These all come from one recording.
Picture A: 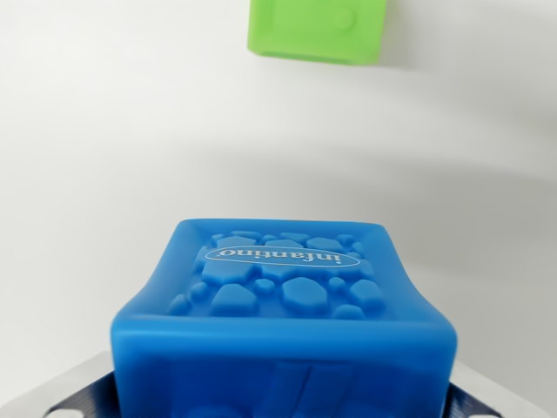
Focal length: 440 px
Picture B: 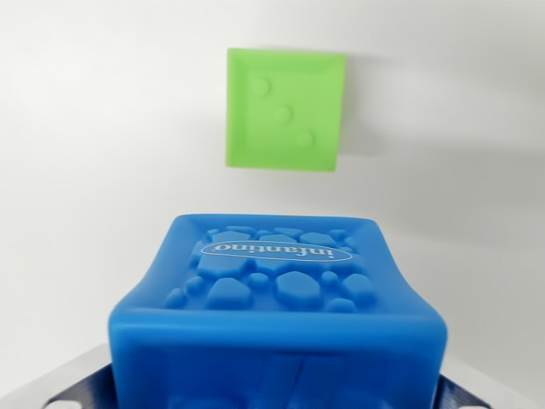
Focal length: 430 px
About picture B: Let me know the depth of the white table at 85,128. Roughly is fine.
Its depth is about 25 cm.
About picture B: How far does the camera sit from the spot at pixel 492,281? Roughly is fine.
Approximately 28 cm.
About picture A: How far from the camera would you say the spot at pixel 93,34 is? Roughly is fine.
I'd estimate 23 cm.
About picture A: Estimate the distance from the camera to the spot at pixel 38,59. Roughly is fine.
I'd estimate 23 cm.
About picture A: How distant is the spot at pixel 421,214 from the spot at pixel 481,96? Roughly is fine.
Somewhere around 7 cm.
